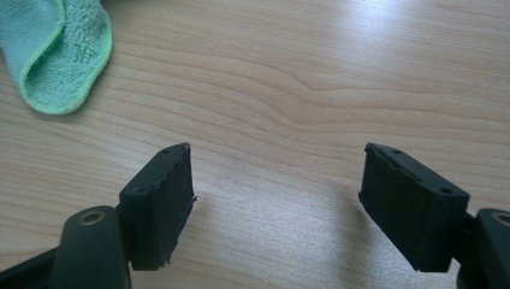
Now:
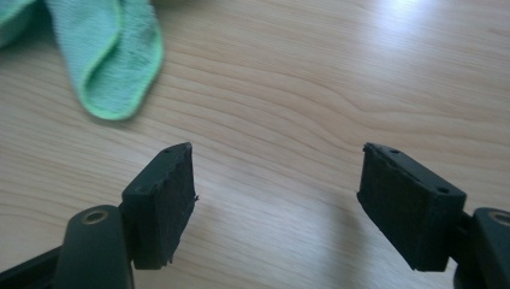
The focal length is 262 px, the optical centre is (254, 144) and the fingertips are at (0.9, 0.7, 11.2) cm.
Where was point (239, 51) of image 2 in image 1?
[192, 38]
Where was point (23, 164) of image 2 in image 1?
out of view
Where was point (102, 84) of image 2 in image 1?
[47, 79]
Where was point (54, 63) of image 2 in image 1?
out of view
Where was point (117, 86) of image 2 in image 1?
[62, 79]
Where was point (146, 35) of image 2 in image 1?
[92, 27]
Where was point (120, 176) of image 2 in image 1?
[68, 170]
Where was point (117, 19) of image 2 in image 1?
[60, 11]
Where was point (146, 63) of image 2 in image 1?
[93, 55]
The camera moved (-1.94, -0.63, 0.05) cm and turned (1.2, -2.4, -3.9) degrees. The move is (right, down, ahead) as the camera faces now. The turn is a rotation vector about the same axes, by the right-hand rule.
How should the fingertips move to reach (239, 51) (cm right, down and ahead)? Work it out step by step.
In image 1: (192, 38)
Lens distortion: small
With the camera's turn undone = (192, 38) rotated by (-1.2, 2.4, 3.9) degrees = (211, 42)
Disparity in x = 211 - 239 = -28 px
Pixels from centre = 211 - 254 = -43 px
Depth = (focal length * move right - pixels from centre * move ahead) / disparity = (262 * (-1.94) - (-43) * 0.05) / (-28) = (-508.28 - (-2.15)) / (-28) = -506.13 / (-28) = 18.1 cm
Right of the camera = (x - centre x) * depth / focal length = (239 - 254) * 18.1 / 262 = -1.0 cm
Down from the camera = (y - centre y) * depth / focal length = (51 - 144) * 18.1 / 262 = -6.4 cm
Offset = (right, down, depth) - fingertips = (-1.0, -6.4, 18.1) - (0.9, 0.7, 11.2) = (-1.9, -7.1, 6.9) cm
Between the fingers? no
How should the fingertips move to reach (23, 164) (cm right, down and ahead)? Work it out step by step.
In image 1: out of view, so can't triangulate
Estimated depth ≈ 12.9 cm
Right of the camera = (x - centre x) * depth / focal length = (23 - 254) * 12.9 / 262 = -11.4 cm
Down from the camera = (y - centre y) * depth / focal length = (164 - 144) * 12.9 / 262 = 1.0 cm
Offset = (right, down, depth) - fingertips = (-11.4, 1.0, 12.9) - (0.9, 0.7, 11.2) = (-12.3, 0.3, 1.7) cm
Between the fingers? no
